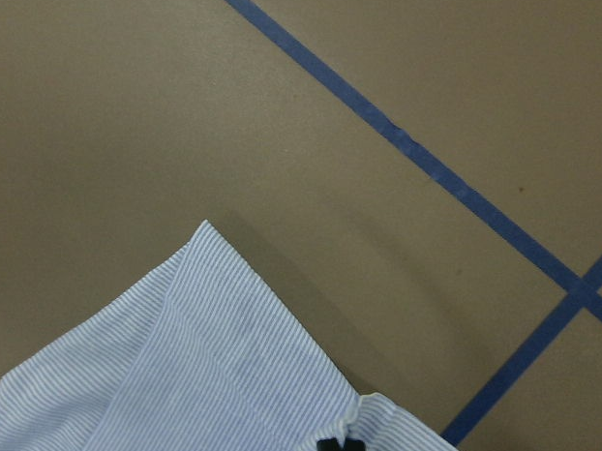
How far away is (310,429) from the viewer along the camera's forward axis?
0.226 m

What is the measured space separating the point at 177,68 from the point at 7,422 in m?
0.229

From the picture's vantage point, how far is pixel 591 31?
9.50 inches

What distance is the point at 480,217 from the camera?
0.240 m

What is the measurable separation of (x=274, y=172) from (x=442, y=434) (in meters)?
0.165

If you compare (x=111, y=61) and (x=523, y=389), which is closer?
(x=523, y=389)

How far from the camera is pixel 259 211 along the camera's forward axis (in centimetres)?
25.2

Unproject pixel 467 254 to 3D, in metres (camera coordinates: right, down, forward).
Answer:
(0.089, 0.015, 0.239)

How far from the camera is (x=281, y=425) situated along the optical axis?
9.13 inches

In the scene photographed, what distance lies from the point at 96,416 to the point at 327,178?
185 millimetres

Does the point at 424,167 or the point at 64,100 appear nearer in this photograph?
the point at 424,167

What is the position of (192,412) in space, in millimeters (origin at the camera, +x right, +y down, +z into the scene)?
(-59, 101, 242)

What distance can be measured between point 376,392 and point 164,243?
143 mm

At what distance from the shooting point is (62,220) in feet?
0.878

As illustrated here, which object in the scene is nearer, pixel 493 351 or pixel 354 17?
pixel 493 351

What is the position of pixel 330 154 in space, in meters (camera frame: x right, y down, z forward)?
(0.017, -0.040, 0.252)

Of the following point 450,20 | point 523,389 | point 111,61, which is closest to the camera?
point 523,389

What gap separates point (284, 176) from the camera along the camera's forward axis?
0.829 ft

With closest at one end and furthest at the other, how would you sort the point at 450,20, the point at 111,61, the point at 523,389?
the point at 523,389 < the point at 450,20 < the point at 111,61

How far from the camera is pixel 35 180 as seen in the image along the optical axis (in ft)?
0.895

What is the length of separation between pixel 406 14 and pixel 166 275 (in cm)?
20.0

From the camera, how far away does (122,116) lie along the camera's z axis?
269 millimetres

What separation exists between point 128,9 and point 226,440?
0.260m
